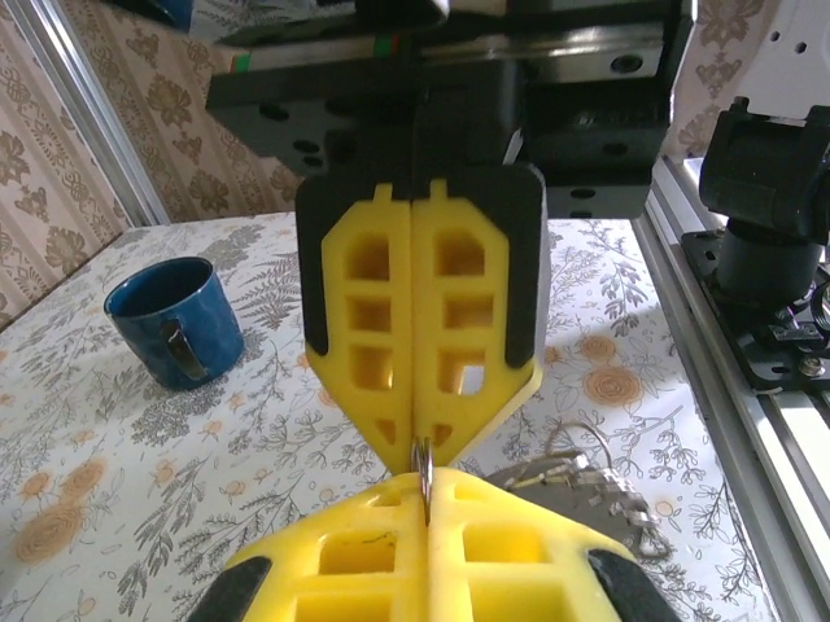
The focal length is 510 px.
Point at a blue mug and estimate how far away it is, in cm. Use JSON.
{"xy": [171, 311], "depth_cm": 38.1}
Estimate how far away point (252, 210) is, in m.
0.79
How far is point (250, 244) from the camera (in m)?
0.65
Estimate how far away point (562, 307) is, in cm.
43.6
